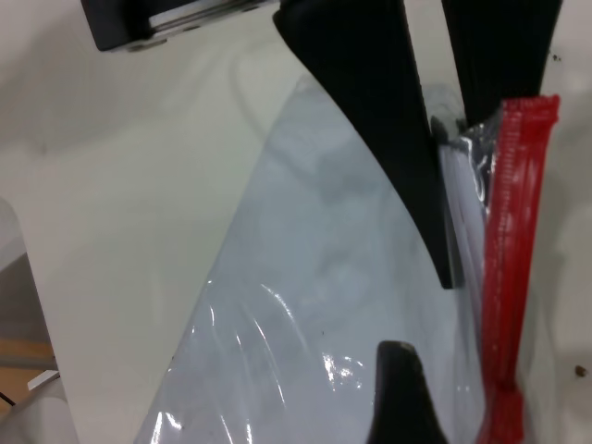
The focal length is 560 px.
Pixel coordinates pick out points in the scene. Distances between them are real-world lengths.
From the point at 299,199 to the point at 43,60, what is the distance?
241mm

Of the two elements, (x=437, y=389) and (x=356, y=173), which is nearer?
(x=437, y=389)

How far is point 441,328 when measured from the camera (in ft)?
0.81

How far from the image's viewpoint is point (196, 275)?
1.010 ft

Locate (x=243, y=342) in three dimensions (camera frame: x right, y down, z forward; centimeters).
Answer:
(-2.4, 5.9, 28.5)

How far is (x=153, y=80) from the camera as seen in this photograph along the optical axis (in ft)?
1.18

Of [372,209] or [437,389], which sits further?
[372,209]

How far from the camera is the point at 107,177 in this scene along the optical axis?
0.35 metres

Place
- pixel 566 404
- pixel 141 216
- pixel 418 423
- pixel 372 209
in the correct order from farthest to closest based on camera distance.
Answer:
1. pixel 141 216
2. pixel 372 209
3. pixel 566 404
4. pixel 418 423

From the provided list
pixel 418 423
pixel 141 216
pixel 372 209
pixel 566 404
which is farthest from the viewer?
pixel 141 216

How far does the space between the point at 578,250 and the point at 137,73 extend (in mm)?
277

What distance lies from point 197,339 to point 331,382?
78 mm

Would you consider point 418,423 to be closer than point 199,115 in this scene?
Yes

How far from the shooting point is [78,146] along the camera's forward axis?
37.1 centimetres

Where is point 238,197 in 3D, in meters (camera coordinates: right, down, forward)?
(-0.029, -0.016, 0.310)

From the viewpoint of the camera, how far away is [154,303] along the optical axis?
31.4 centimetres

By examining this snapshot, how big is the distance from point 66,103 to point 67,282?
0.13m

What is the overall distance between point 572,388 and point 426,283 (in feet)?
0.23

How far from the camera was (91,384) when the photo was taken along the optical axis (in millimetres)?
318

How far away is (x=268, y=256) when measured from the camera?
0.29 meters

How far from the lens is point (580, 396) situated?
8.72 inches

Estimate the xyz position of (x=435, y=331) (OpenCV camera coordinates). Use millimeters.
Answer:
(63, 46, 248)

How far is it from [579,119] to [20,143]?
0.35 metres
